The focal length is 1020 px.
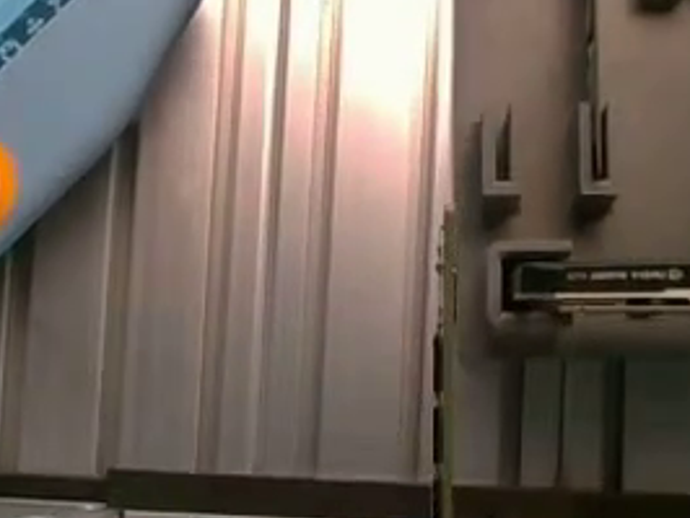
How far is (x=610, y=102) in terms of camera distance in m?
0.406

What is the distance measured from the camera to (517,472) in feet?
1.289

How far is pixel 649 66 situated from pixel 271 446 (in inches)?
8.35

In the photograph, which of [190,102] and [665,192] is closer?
[665,192]

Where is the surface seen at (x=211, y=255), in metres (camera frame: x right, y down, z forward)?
(-0.053, -0.001, 0.415)

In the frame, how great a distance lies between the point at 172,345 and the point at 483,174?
13.9 cm

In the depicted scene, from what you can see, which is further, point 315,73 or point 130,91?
point 315,73

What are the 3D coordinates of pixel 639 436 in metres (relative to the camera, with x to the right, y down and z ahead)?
(0.116, 0.070, 0.393)

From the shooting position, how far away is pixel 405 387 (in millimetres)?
399

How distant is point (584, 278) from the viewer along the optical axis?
32.4 cm

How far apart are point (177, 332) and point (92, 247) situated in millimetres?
49

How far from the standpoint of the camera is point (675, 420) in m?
0.393

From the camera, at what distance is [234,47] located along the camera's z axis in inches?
16.90

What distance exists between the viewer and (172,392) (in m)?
0.405

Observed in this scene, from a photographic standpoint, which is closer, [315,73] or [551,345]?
[551,345]

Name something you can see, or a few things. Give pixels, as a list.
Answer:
- ram [447, 508]

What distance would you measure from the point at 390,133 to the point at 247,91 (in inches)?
2.38

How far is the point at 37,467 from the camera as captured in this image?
40.3 centimetres
